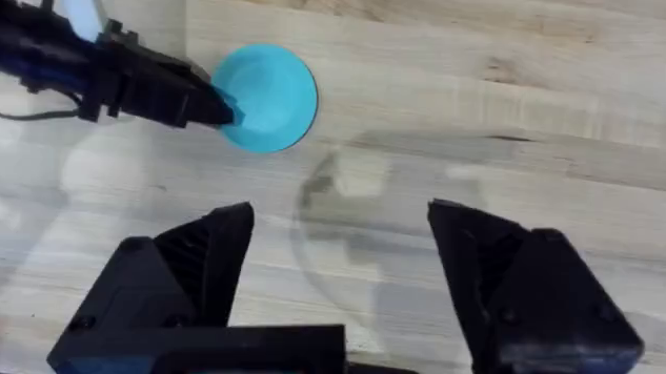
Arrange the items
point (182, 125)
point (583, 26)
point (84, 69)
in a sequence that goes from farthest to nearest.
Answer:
point (583, 26)
point (182, 125)
point (84, 69)

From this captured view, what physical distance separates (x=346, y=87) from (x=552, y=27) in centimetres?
23.0

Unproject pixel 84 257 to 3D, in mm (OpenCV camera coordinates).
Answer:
(-278, 80, 435)

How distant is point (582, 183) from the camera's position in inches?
16.55

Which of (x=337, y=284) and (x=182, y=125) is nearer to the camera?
(x=182, y=125)

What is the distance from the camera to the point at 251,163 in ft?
1.391

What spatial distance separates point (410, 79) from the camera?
41.4 cm

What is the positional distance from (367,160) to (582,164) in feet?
0.775

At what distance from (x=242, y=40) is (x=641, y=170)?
45.9 centimetres

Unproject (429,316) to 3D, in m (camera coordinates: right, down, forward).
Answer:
(0.109, 0.147, 0.435)

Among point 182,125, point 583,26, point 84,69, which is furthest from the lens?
point 583,26

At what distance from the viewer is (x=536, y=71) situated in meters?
0.411

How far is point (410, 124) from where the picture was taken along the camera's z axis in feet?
1.371

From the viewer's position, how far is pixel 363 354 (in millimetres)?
440

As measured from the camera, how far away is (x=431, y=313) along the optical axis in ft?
1.426

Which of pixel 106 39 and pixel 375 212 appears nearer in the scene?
pixel 106 39

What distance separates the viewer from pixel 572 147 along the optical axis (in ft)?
1.369

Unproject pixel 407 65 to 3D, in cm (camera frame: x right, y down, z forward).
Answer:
(8.1, -13.1, 41.3)

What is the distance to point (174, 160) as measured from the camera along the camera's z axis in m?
0.425

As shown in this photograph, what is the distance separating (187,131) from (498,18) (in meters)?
0.357

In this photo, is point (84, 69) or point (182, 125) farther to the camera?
point (182, 125)

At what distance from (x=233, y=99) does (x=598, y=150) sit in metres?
0.402

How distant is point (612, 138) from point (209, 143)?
1.448 ft
